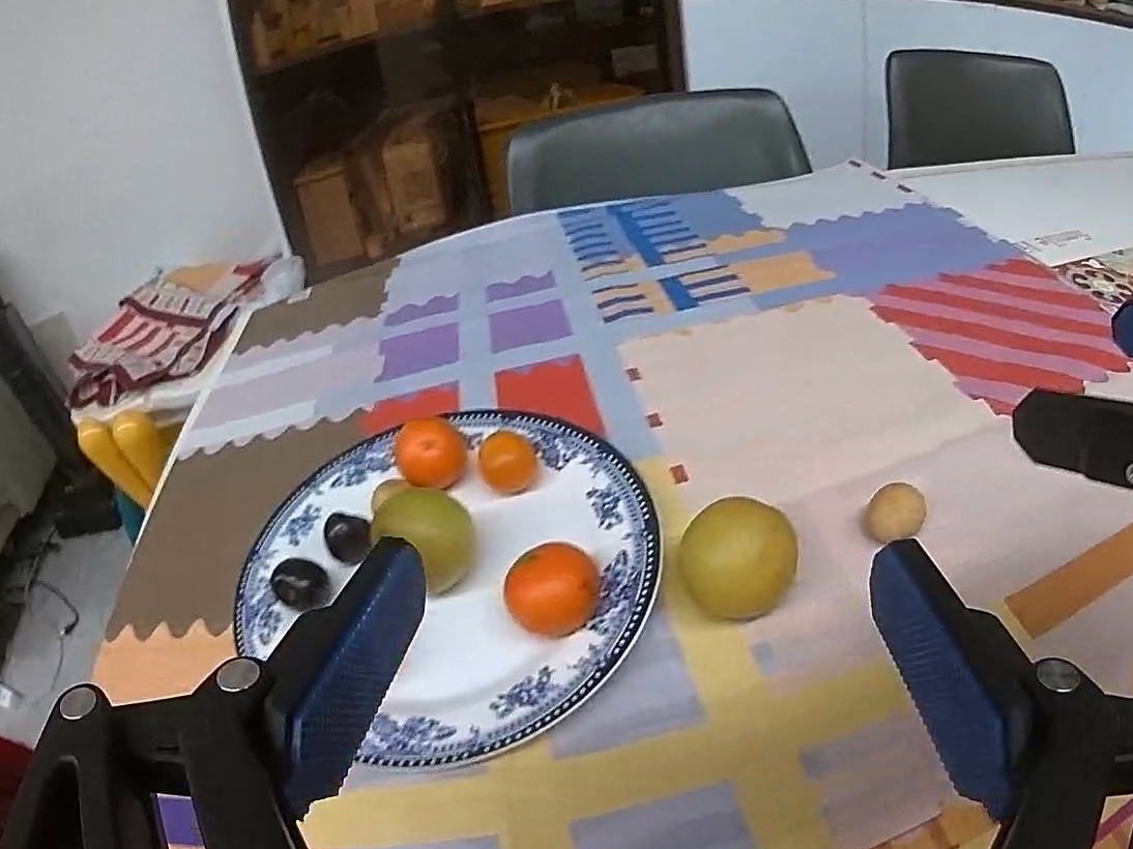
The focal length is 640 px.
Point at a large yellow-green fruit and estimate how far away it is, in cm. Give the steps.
Position in the image: (737, 551)
Edges: (677, 558), (796, 558)
Span in pixels = 796 − 677 = 119 px
Actual span ≈ 4.7 cm
Depth = focal length × actual span ÷ span in pixels = 640 × 4.7 ÷ 119 = 25.3 cm
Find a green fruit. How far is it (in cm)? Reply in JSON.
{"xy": [427, 519], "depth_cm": 25.9}
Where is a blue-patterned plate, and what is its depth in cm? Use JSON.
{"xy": [478, 686], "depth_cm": 23.1}
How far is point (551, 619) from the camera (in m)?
0.235
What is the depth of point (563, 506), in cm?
31.2
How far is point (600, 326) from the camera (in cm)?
46.7
